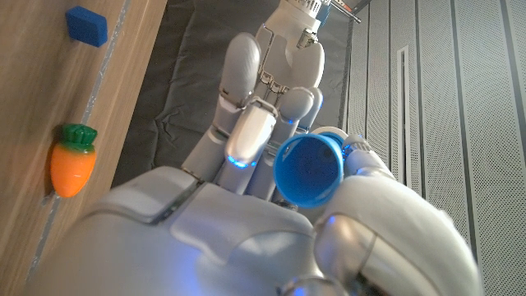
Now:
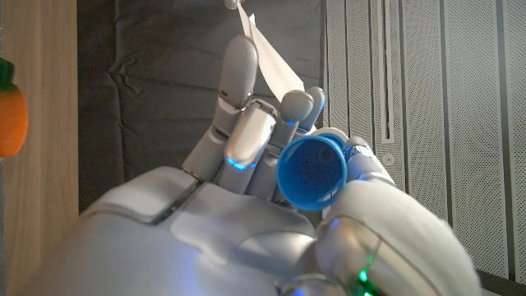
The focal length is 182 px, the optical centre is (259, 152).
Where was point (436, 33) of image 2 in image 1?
[457, 122]
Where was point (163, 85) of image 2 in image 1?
[196, 134]
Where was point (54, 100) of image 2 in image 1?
[109, 141]
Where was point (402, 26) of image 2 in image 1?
[422, 110]
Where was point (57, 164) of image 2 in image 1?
[94, 194]
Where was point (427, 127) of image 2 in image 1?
[452, 213]
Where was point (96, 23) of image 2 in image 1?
[156, 82]
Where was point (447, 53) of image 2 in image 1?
[470, 143]
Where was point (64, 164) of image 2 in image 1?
[99, 193]
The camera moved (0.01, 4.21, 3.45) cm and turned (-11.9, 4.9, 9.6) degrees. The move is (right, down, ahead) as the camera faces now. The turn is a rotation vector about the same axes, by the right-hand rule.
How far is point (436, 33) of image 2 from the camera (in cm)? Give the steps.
Same point in image 1: (457, 122)
Lens distortion: small, but non-square pixels can throw off triangulation
Estimated depth ≈ 78.5 cm
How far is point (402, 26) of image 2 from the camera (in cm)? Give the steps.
Same point in image 1: (422, 110)
Lens distortion: small, but non-square pixels can throw off triangulation
Estimated depth ≈ 85.5 cm
